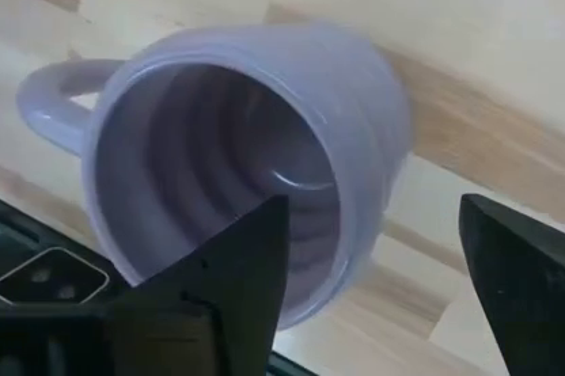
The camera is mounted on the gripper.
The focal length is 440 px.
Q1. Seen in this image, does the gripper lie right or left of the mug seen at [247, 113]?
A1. right

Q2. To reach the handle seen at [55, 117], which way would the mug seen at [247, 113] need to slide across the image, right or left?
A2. left

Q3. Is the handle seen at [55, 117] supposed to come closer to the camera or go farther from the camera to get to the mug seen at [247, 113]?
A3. farther

